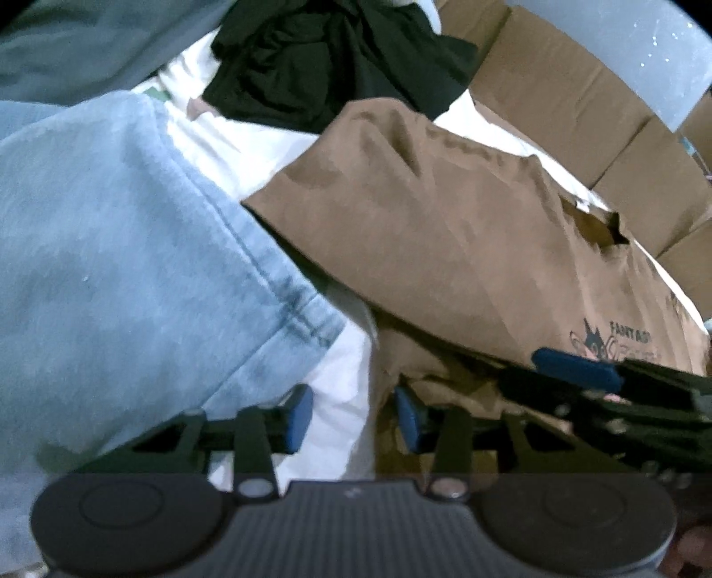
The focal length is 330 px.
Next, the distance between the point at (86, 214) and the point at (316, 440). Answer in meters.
Roughly 0.146 meters in a straight line.
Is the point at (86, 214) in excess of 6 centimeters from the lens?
Yes.
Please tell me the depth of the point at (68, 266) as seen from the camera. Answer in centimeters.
9.7 centimeters from the camera.
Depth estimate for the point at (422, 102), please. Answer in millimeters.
Roughly 250 millimeters from the viewpoint.
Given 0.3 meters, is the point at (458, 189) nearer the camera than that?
Yes.
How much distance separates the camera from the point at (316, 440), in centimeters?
14.7 centimeters.
